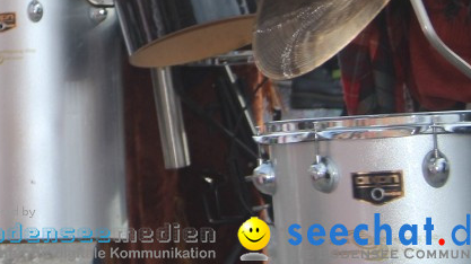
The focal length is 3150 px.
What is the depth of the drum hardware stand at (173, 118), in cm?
785.4
